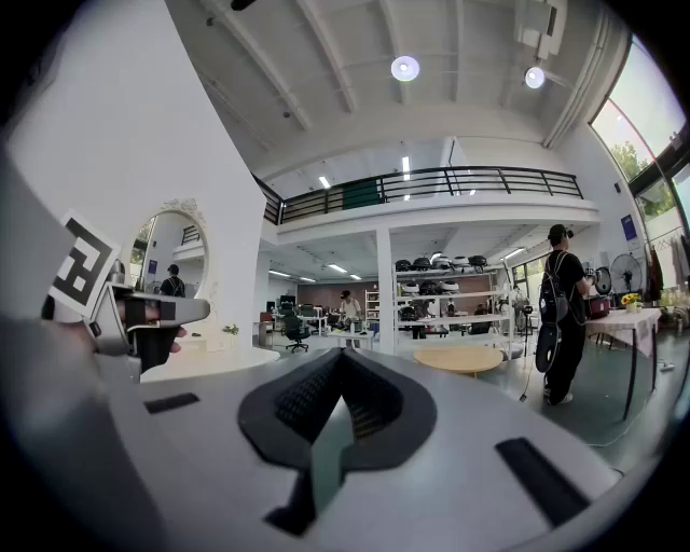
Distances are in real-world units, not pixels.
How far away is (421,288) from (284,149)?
4998 millimetres

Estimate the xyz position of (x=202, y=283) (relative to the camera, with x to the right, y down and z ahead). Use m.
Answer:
(-0.883, 0.081, 0.806)

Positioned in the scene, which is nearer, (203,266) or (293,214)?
(203,266)

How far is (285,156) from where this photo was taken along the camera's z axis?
3942 mm

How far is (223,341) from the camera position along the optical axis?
2.576 ft

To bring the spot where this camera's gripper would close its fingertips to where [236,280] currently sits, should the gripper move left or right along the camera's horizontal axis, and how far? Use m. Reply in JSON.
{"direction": "left", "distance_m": 0.792}

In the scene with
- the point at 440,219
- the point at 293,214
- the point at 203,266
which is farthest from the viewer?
the point at 293,214

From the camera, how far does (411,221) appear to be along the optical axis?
8.305 feet

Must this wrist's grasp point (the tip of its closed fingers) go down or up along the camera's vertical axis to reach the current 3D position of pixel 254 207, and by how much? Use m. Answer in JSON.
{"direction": "up", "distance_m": 0.595}

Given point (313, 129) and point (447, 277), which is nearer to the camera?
point (447, 277)

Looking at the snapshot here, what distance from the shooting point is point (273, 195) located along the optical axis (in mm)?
3438

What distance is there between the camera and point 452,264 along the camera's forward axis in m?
2.31

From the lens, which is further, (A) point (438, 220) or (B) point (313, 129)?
(B) point (313, 129)

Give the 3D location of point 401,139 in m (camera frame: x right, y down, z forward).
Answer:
(1.269, -2.986, 3.043)

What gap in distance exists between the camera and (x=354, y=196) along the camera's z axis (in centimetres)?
306.6

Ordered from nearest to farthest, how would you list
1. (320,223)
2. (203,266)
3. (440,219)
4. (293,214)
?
(203,266) → (440,219) → (320,223) → (293,214)

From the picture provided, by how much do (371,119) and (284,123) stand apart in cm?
222.7

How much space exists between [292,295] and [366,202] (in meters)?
4.39

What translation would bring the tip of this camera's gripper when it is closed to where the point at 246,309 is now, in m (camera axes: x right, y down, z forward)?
(-0.771, 0.261, 1.029)

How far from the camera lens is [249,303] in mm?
1178

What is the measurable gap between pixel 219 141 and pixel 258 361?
1509mm

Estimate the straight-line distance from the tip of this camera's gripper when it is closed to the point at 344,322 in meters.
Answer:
3.09

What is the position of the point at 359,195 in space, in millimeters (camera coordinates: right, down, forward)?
(263, -1461, 3040)

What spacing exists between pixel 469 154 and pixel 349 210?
2.94 m

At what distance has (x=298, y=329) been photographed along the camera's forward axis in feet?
13.29

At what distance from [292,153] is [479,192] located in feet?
15.08

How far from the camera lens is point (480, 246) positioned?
10.589ft
